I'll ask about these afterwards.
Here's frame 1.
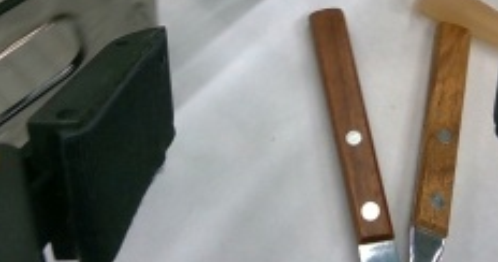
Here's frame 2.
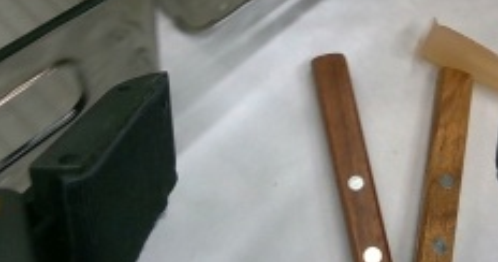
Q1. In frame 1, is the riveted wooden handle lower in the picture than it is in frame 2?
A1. No.

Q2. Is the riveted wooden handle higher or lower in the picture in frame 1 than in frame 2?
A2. Higher.

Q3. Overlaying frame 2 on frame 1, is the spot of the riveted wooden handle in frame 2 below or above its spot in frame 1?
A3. Below.

